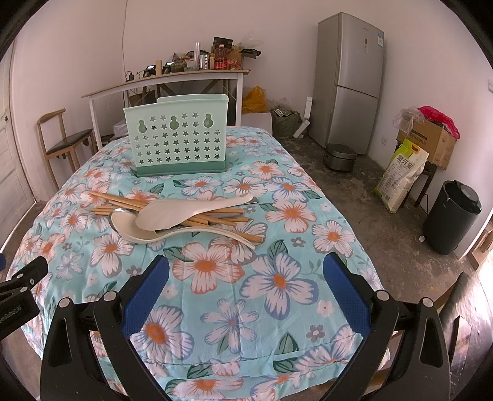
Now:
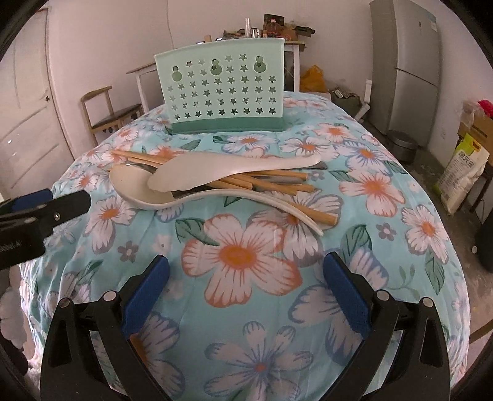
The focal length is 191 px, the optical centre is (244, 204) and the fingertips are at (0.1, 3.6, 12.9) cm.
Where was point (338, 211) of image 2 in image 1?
[264, 233]
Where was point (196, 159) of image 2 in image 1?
[167, 205]
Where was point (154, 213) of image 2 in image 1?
[145, 245]
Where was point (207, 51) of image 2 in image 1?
[167, 109]
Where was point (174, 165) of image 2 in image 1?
[153, 210]
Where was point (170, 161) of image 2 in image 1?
[148, 206]
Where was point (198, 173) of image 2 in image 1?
[172, 216]
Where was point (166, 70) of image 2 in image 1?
[134, 123]
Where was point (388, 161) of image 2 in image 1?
[305, 191]
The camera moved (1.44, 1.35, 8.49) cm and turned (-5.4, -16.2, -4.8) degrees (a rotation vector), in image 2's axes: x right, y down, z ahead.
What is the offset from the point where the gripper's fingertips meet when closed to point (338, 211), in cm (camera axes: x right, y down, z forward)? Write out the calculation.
Same point in image 1: (264, 233)
Lens distortion: too large to triangulate
Depth by eye: about 13.3 cm
Right of the camera: about 7.2 cm
Down from the camera: about 0.6 cm
From the fingertips = (right, down, depth) - fingertips = (7.2, 0.6, 13.3) - (0.1, 3.6, 12.9) = (7.1, -3.0, 0.4) cm
Between the fingers? no
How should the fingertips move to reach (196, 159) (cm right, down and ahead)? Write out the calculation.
Same point in image 1: (167, 205)
Lens distortion: too large to triangulate
Depth by eye: about 15.8 cm
Right of the camera: about -4.1 cm
Down from the camera: about -3.9 cm
From the fingertips = (right, down, depth) - fingertips = (-4.1, -3.9, 15.8) - (0.1, 3.6, 12.9) = (-4.2, -7.5, 2.9) cm
Between the fingers? no
